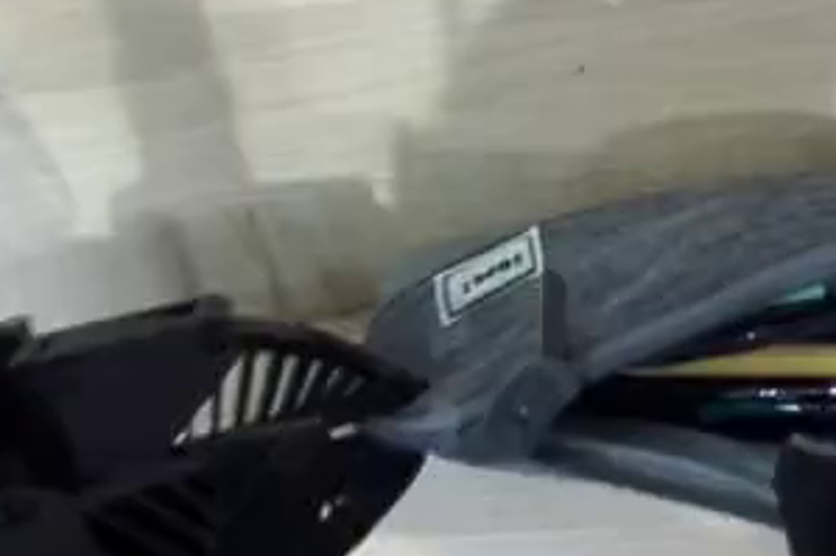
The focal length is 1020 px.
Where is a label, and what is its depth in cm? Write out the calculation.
Position in the image: (507, 264)
Edges: (437, 302), (541, 248)
Size in the image = √((541 - 437)² + (302 - 248)²) = 117 px
True size ≈ 3.6 cm
Depth = focal length · true size / size in the image = 1020 · 3.6 / 117 = 31.4 cm
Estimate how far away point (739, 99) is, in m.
0.314
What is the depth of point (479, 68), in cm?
32.0
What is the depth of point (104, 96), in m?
0.339
